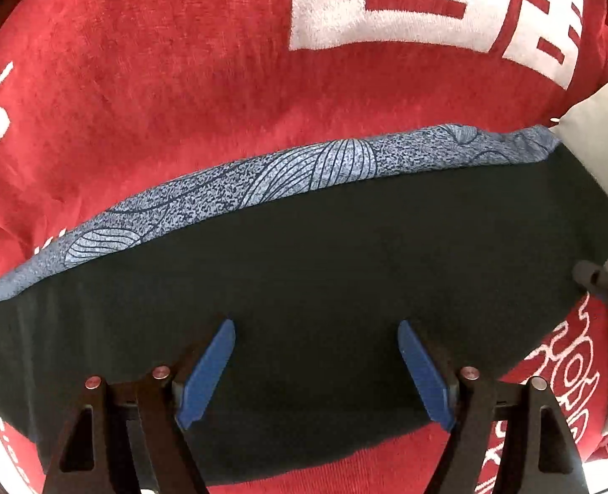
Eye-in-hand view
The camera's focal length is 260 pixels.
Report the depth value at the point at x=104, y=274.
0.157 meters
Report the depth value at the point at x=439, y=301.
0.127 meters
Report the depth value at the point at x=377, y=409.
0.103 meters
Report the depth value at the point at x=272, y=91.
0.121 meters
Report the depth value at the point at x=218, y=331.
0.104 meters
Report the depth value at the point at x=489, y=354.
0.106 meters
